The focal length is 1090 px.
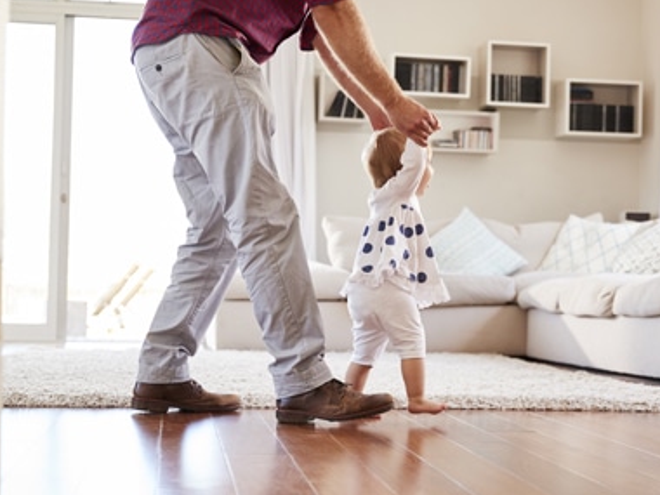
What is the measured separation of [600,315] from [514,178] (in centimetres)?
297

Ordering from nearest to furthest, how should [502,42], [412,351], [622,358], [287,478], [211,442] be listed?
1. [287,478]
2. [211,442]
3. [412,351]
4. [622,358]
5. [502,42]

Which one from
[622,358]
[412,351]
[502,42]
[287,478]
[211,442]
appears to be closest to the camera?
[287,478]

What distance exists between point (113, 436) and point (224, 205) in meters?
0.55

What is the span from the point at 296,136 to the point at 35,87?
1.87 m

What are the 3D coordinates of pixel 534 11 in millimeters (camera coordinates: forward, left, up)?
(7562, -1423, 1648)

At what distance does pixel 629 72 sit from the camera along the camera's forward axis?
7614mm

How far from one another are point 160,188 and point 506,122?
2588 mm

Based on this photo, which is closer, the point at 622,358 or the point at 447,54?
the point at 622,358

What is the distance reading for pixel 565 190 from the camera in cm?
756

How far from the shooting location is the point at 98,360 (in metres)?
4.66

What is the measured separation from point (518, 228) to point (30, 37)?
11.7 ft

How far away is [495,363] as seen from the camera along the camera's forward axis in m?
4.85

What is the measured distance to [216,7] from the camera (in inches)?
97.2

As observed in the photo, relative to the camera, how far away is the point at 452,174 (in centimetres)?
745

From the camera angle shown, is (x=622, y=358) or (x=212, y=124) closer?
(x=212, y=124)

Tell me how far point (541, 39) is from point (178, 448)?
19.7ft

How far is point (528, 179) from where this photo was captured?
7521mm

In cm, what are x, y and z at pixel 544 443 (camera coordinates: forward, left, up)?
(224, -45, -41)

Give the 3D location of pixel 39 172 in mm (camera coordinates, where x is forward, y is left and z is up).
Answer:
(7557, 1972, 507)

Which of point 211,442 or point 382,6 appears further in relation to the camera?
point 382,6

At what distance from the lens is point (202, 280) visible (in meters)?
2.74

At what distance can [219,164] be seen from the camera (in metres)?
2.41
